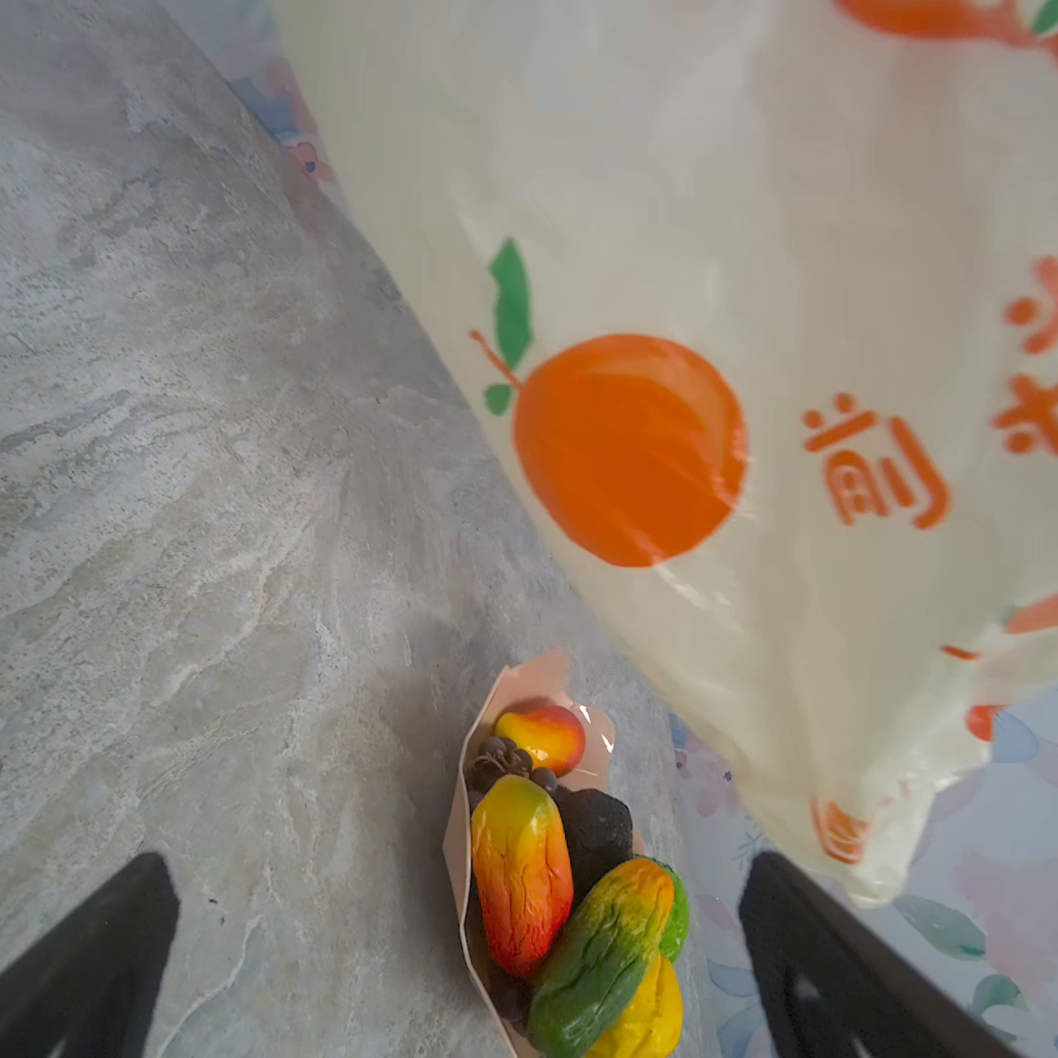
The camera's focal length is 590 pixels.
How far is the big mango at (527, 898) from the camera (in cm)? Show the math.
Actual span: about 10.0 cm
Opposite edges: (507, 776), (539, 969)
Span in pixels = sqrt((539 - 507)^2 + (969 - 776)^2) = 196 px
Depth = focal length * actual span / span in pixels = 590 * 10.0 / 196 = 30.1 cm
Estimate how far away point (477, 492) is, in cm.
56.1
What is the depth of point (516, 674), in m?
0.428
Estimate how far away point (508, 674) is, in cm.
42.2
